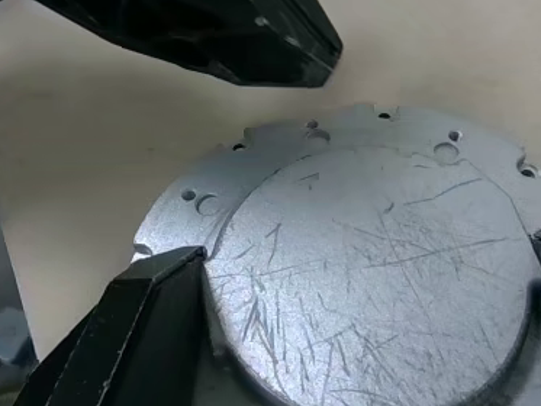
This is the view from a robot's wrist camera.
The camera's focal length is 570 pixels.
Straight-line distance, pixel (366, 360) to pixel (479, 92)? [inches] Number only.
4.0
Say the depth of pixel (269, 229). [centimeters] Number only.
10.1
